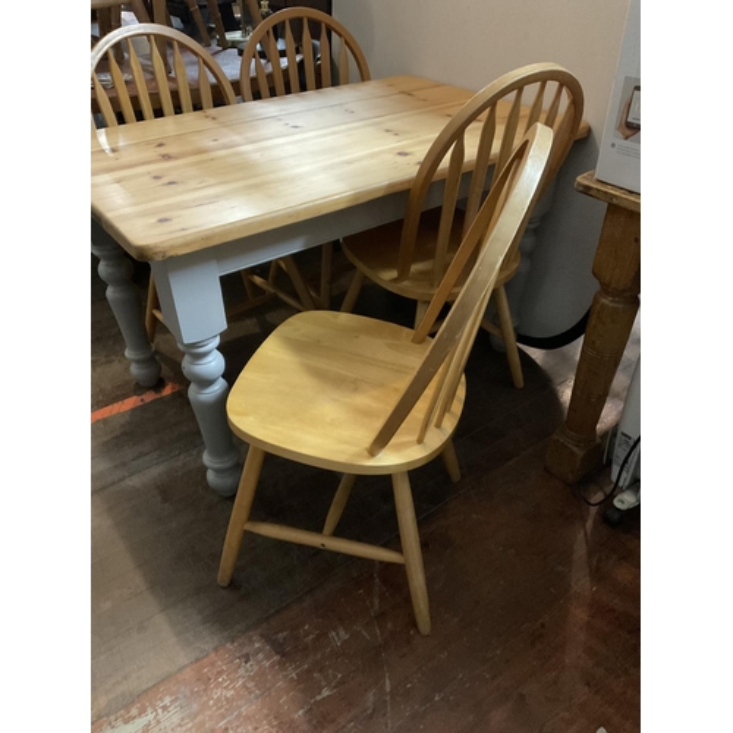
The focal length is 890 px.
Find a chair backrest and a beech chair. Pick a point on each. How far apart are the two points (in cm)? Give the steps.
Chair backrest: pixel (477, 285), depth ≈ 123.5 cm
Beech chair: pixel (376, 386), depth ≈ 158.6 cm
Difference across the image ≈ 20.1 cm
Depth difference = 158.6 - 123.5 = 35.1 cm
Straight-line distance = √(difference across the image² + depth difference²) = √(20.1² + 35.1²) = 40.4 cm
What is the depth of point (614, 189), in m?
1.56
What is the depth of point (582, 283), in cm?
214.3
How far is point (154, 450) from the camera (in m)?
2.03
